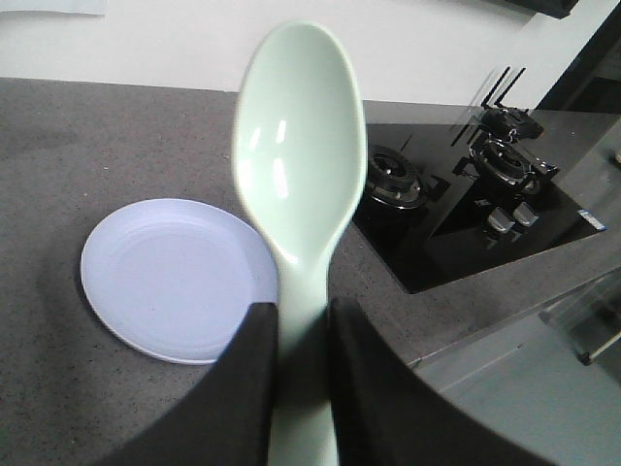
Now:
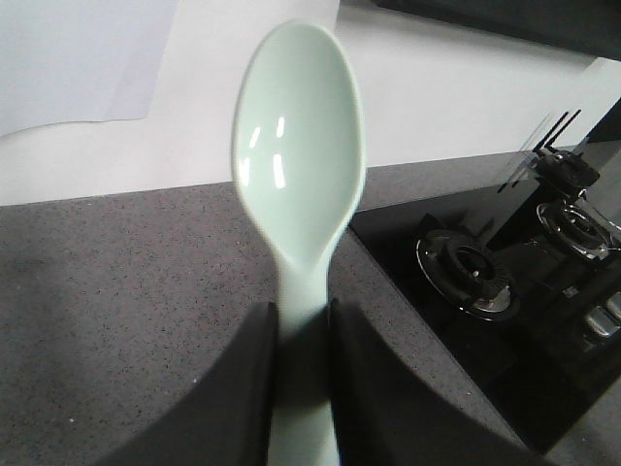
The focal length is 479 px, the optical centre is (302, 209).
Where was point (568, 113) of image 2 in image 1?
[510, 68]
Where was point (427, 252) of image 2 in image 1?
hidden
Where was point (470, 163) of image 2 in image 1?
[415, 107]
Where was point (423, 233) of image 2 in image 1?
hidden
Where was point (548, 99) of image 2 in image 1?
[490, 53]
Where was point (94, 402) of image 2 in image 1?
[47, 196]
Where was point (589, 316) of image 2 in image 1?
[490, 216]
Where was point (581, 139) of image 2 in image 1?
[536, 103]
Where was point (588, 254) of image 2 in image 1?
[510, 181]
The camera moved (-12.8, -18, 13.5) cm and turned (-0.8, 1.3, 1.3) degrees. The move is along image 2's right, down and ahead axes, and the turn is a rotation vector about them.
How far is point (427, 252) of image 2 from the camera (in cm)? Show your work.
In image 1: hidden, so can't triangulate
Depth: about 74.0 cm
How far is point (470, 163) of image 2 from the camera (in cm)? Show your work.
In image 1: (415, 107)
Lens distortion: small
Without the rotation = (415, 107) rotated by (0.8, -1.3, -1.3) degrees = (402, 98)
Shift in x = 402 - 470 = -68 px
Pixels from centre = 402 - 302 = 100 px
Depth = (focal length * move right - pixels from centre * move ahead) / shift = (479 * (-12.8) - 100 * 13.5) / (-68) = (-6131.2 - 1350) / (-68) = -7481.2 / (-68) = 110.0 cm
